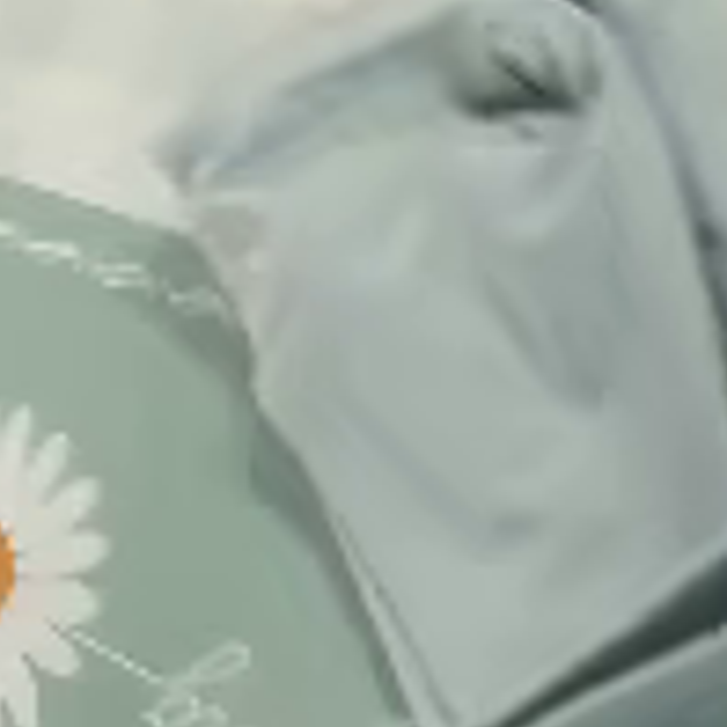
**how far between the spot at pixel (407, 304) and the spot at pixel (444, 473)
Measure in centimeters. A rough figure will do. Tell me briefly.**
Around 5 cm.

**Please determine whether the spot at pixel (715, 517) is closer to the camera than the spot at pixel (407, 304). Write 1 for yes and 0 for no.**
1

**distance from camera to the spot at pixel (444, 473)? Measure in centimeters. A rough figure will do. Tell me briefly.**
48 cm.

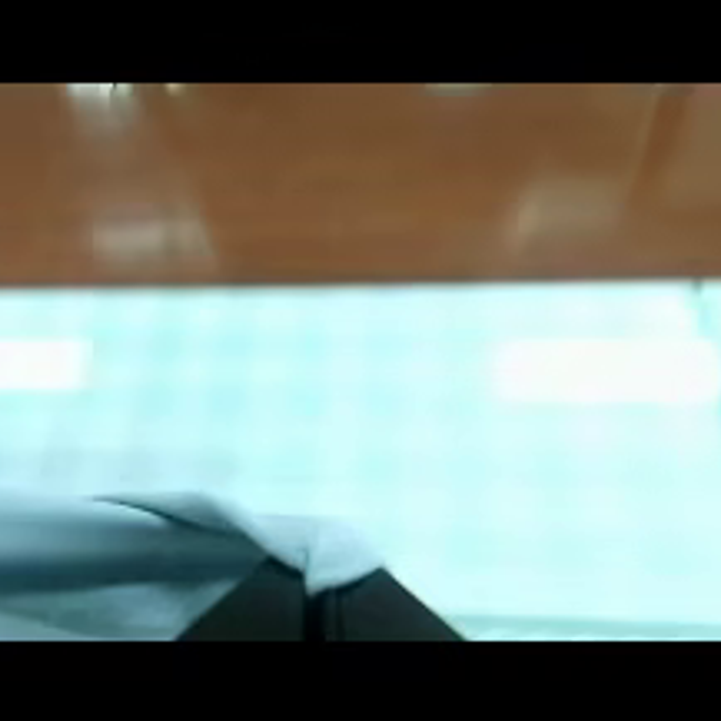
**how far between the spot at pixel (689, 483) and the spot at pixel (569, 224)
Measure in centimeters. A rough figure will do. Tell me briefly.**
Around 31 cm.

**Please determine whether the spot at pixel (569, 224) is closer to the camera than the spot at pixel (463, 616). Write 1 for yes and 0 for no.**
0

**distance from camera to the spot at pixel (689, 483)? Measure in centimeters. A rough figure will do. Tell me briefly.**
68 cm.

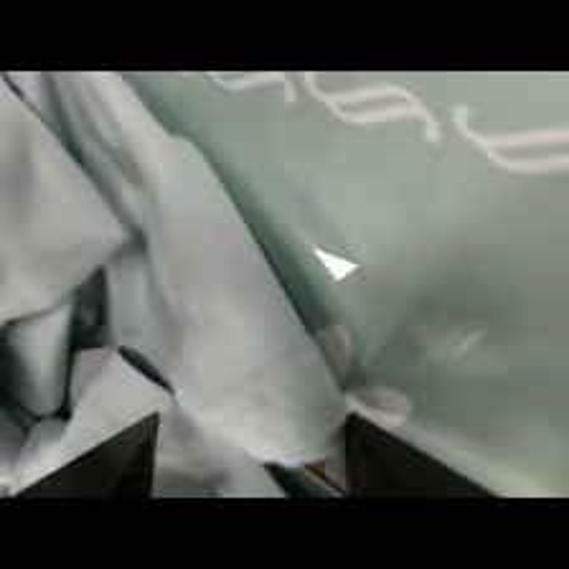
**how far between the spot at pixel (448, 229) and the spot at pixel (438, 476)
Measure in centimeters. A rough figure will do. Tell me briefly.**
Around 6 cm.

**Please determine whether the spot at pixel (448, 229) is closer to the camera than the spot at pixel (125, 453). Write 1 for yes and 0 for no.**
1

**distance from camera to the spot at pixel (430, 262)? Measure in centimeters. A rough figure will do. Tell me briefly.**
13 cm.

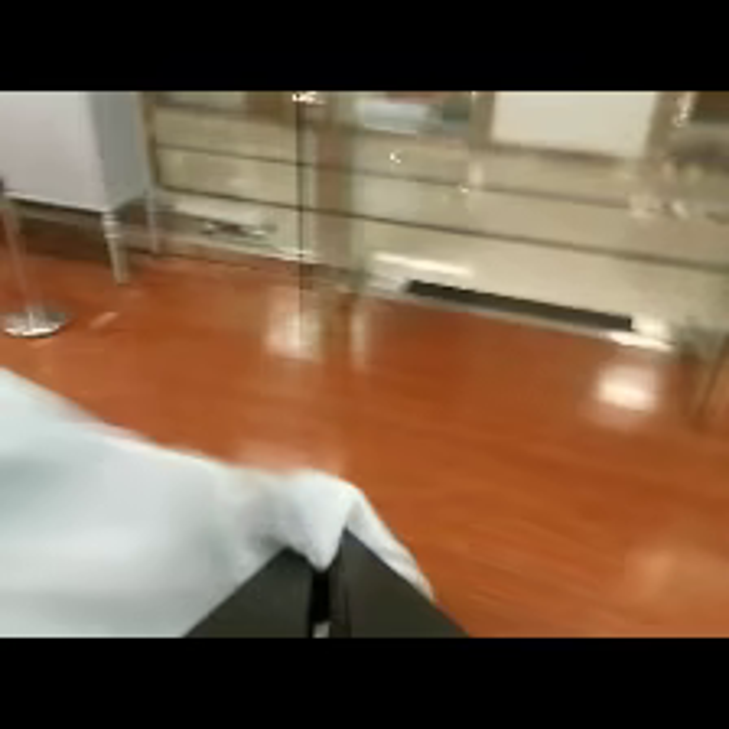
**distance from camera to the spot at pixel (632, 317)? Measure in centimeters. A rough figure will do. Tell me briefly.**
101 cm.

